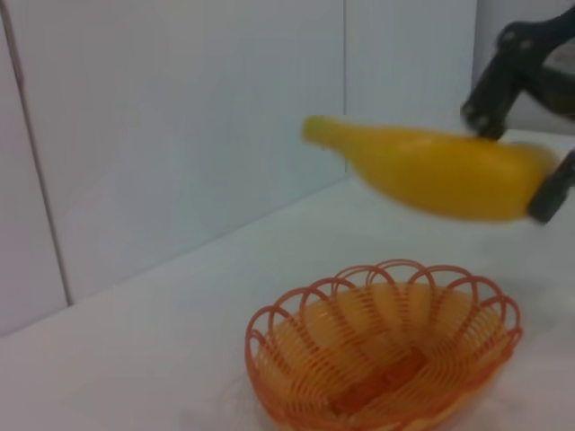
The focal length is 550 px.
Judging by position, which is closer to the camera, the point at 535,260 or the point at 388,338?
the point at 388,338

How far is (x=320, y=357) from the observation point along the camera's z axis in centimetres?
33.1

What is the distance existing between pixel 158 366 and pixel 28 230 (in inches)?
5.55

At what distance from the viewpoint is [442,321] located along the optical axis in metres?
0.353

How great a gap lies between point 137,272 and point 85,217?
2.94 inches

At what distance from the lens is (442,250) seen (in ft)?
1.656

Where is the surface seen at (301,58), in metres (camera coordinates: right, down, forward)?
(0.021, -0.169, 0.581)

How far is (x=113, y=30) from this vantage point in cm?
41.5

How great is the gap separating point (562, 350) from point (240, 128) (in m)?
0.334

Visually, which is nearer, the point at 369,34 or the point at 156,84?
the point at 156,84

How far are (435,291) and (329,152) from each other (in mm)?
324

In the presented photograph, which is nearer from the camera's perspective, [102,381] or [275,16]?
[102,381]

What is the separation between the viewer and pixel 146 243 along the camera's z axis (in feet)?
1.591

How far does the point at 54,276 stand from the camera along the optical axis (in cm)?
42.6

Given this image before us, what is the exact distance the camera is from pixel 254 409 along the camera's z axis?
1.070 ft

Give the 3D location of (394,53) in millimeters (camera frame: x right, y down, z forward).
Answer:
(147, -214, 715)

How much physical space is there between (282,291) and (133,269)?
0.135 metres

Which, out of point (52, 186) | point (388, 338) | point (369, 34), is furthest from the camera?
point (369, 34)

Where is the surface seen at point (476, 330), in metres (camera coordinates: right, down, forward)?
(0.120, 0.070, 0.340)

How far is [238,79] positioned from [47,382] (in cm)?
30.9

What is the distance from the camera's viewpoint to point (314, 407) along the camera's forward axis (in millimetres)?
298

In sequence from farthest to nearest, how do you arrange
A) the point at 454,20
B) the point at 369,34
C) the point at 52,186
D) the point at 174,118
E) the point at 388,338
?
the point at 454,20, the point at 369,34, the point at 174,118, the point at 52,186, the point at 388,338

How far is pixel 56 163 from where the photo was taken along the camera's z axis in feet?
1.332
